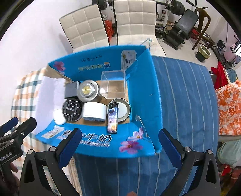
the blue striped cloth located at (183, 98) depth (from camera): 0.28 m
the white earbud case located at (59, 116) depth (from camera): 0.27 m
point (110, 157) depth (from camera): 0.15 m
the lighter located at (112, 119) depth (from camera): 0.24 m
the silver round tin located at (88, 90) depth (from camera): 0.26 m
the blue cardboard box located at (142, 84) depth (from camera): 0.23 m
